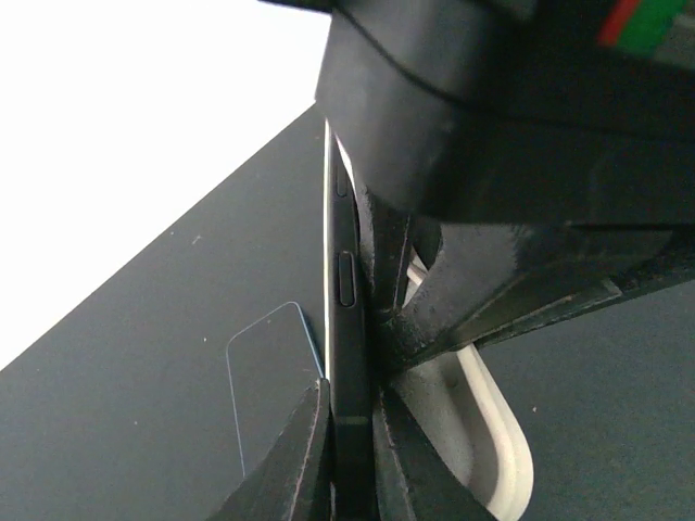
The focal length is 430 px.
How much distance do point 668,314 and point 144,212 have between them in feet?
1.742

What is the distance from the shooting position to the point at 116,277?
52.9cm

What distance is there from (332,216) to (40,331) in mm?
566

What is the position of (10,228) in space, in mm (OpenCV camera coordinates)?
(-371, -39, 461)

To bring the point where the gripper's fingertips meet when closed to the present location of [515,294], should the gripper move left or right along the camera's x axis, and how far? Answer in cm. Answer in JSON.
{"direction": "right", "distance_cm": 2.0}

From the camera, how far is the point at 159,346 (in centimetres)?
39.9

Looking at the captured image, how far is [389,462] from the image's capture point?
0.205 feet

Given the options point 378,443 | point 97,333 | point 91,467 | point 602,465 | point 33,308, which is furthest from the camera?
point 33,308

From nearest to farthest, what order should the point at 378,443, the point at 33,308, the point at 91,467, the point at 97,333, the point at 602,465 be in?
the point at 378,443 → the point at 602,465 → the point at 91,467 → the point at 97,333 → the point at 33,308

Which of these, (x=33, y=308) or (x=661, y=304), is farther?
(x=33, y=308)

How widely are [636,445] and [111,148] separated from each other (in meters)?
0.537

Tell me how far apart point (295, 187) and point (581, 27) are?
0.445 meters

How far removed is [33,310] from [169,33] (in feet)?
1.198

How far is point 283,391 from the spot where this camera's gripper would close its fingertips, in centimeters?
20.6

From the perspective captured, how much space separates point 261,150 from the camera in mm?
559

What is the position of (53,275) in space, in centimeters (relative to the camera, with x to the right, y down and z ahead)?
(-35.4, 1.3, 50.5)

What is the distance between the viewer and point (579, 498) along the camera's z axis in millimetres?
187

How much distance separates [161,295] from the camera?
0.453 m

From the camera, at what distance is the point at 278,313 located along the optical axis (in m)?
0.339

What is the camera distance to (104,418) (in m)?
0.372

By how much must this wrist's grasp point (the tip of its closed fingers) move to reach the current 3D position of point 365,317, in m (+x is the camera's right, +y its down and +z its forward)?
(0.004, -0.020, 0.010)

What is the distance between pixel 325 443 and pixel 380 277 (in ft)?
0.141

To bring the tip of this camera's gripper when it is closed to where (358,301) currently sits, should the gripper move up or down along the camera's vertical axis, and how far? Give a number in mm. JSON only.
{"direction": "up", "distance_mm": 24}

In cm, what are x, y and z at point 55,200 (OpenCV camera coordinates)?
(-32.8, -7.1, 47.2)

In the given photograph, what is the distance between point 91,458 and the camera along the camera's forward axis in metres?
0.347
